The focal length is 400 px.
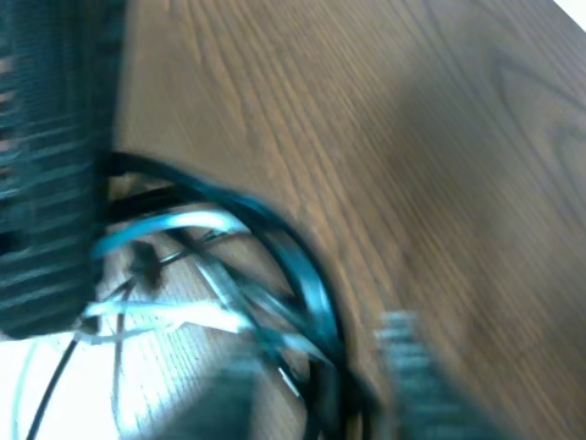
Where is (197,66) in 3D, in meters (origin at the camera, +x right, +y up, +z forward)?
(-0.087, 0.140, 0.366)

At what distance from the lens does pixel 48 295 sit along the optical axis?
0.219 ft

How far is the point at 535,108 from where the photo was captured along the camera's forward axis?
0.35 metres

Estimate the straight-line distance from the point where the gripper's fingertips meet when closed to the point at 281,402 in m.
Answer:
0.20

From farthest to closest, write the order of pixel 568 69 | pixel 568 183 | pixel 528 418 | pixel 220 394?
pixel 568 69 → pixel 568 183 → pixel 528 418 → pixel 220 394

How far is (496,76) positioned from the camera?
1.184ft

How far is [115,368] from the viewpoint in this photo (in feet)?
0.92

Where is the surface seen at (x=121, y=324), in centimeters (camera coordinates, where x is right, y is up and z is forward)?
(-12.3, -7.5, 29.2)

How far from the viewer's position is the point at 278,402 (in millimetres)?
272

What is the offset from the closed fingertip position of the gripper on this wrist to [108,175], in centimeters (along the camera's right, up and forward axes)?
(-3.5, 4.2, -3.0)

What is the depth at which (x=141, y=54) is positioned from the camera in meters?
0.37

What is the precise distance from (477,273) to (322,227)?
12.6 cm

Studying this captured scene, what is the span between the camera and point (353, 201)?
0.32 meters

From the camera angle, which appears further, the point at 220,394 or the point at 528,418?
the point at 528,418

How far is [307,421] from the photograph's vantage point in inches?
10.53

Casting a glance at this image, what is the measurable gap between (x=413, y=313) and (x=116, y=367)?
8.46 inches

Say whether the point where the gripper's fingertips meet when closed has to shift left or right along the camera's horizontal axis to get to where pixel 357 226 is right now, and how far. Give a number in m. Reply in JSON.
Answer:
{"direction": "right", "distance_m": 0.046}

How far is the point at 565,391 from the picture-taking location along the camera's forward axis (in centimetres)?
27.1

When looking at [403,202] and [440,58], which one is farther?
[440,58]

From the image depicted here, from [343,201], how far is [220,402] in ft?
0.87

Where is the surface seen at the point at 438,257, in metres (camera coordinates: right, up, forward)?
(0.115, -0.029, 0.304)

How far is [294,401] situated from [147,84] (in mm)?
291

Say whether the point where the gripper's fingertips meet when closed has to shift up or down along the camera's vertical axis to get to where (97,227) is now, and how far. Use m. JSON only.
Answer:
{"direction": "up", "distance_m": 0.033}

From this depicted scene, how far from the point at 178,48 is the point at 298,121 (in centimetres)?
13.6

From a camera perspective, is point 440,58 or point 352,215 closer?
point 352,215

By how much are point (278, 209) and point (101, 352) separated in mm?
163

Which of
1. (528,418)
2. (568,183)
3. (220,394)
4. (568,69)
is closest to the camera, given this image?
(220,394)
